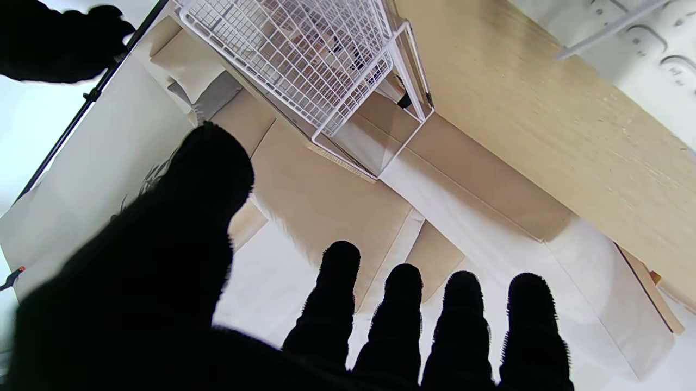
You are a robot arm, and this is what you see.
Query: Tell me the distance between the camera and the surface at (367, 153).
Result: around 0.574m
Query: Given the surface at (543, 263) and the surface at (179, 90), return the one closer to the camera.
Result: the surface at (543, 263)
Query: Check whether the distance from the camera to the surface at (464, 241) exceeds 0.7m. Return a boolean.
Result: false
